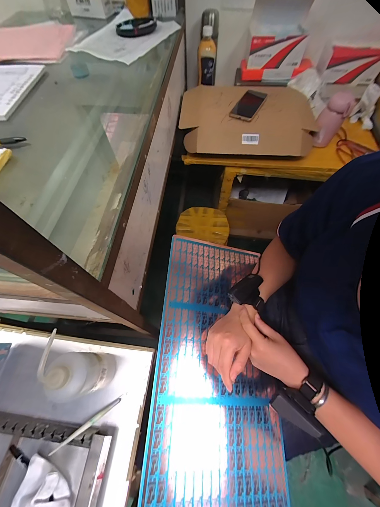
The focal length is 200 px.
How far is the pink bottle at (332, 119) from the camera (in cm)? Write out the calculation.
Opposite edges: (350, 92), (313, 145)
Real size across the view: about 20.7 cm
Apparent size = sqrt((350 - 313)^2 + (145 - 92)^2) = 65 px
Distance = focal length * real size / apparent size = 200 * 20.7 / 65 = 63.7 cm
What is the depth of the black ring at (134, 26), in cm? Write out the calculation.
Opposite edges: (116, 31), (156, 24)
Real size across the view: about 12.6 cm
Apparent size = sqrt((156 - 116)^2 + (31 - 24)^2) = 41 px
Distance = focal length * real size / apparent size = 200 * 12.6 / 41 = 61.5 cm
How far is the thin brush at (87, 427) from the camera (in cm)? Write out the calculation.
Opposite edges: (48, 456), (123, 395)
Real size across the view: about 19.2 cm
Apparent size = sqrt((123 - 48)^2 + (456 - 395)^2) = 97 px
Distance = focal length * real size / apparent size = 200 * 19.2 / 97 = 39.6 cm
